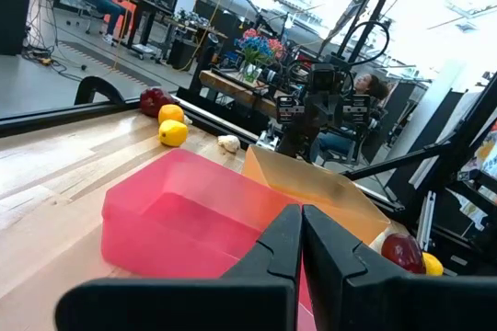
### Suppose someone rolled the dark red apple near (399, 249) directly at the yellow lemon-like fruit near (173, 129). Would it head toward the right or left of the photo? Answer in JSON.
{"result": "left"}

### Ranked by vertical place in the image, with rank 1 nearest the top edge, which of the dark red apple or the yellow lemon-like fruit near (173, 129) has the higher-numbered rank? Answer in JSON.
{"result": "the dark red apple"}

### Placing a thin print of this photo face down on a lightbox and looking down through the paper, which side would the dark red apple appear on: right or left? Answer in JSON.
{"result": "left"}

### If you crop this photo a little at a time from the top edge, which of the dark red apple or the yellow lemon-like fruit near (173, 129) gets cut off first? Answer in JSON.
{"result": "the yellow lemon-like fruit"}

